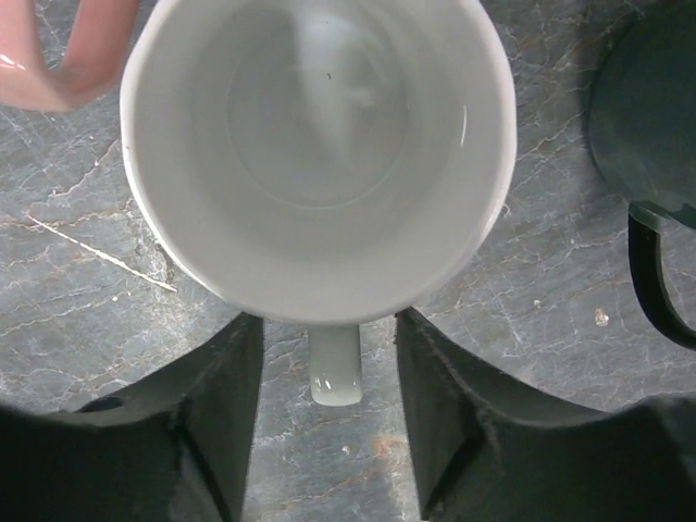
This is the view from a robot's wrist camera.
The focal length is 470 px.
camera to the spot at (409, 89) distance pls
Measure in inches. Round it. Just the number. 6
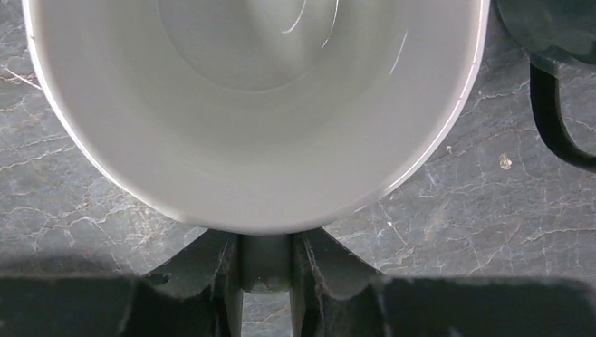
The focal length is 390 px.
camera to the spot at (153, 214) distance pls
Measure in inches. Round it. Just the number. 8
